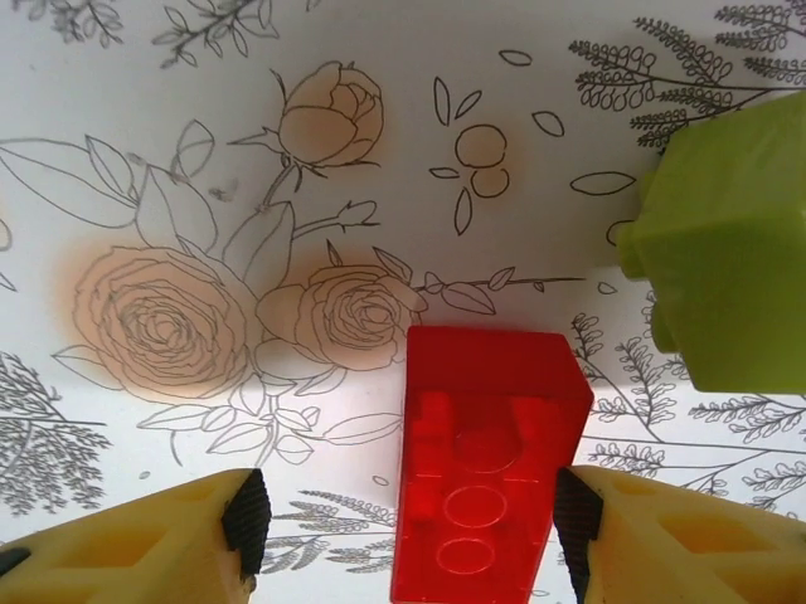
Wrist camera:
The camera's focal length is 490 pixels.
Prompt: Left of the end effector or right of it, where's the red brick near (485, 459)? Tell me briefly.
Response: Looks like right.

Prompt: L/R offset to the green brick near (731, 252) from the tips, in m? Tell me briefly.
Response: Best guess: 0.039 metres right.

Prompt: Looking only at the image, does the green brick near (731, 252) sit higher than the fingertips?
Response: Yes.

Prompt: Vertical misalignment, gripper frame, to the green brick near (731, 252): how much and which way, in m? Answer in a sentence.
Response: It's 0.052 metres up.

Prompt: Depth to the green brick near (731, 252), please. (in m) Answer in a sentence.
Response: Its depth is about 0.060 metres.

